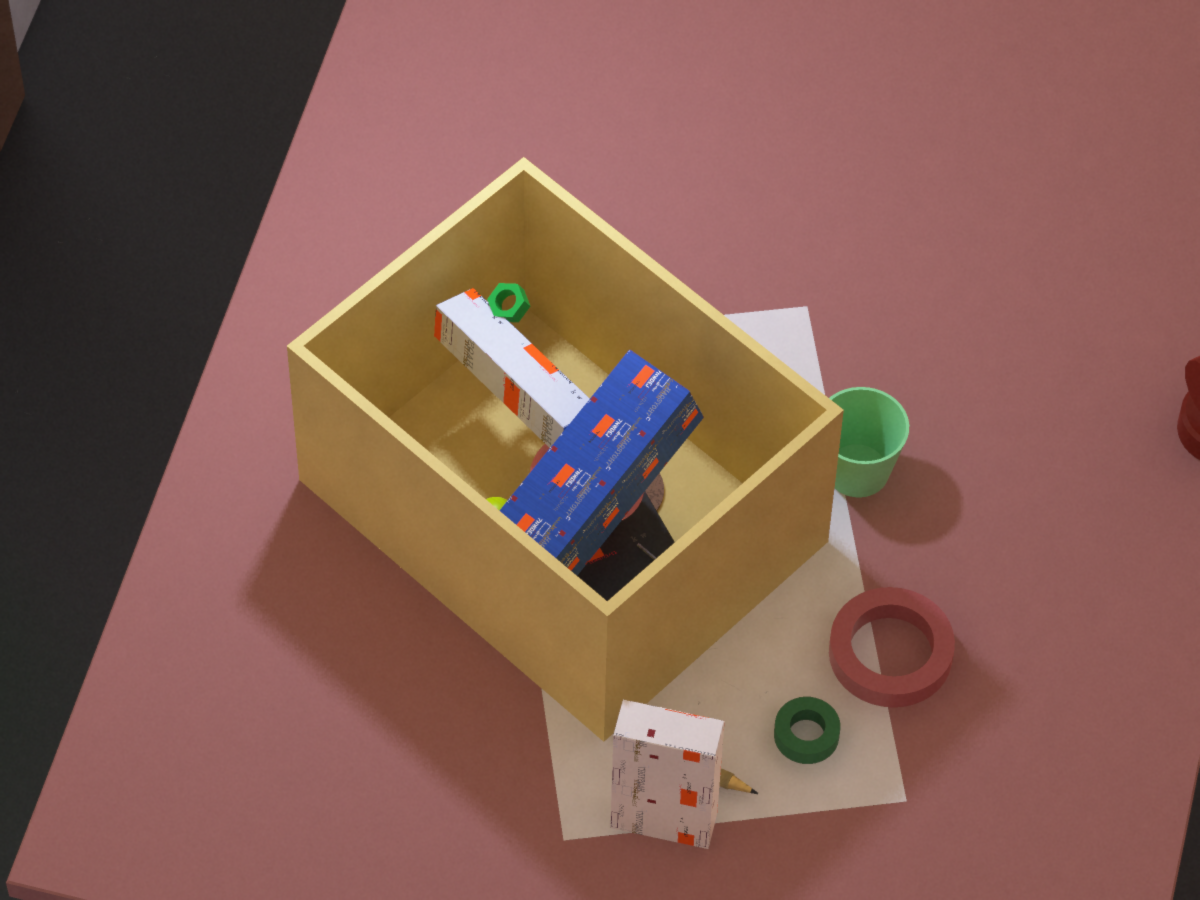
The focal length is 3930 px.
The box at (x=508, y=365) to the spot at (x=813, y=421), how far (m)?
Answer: about 0.28 m
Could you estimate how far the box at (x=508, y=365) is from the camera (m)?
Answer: about 3.56 m
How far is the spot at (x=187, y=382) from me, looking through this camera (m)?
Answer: about 4.89 m
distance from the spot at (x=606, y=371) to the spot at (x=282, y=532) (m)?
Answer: about 0.35 m
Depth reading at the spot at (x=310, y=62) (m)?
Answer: about 5.17 m
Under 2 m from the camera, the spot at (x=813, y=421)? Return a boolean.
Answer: false
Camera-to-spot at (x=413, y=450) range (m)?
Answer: about 3.45 m
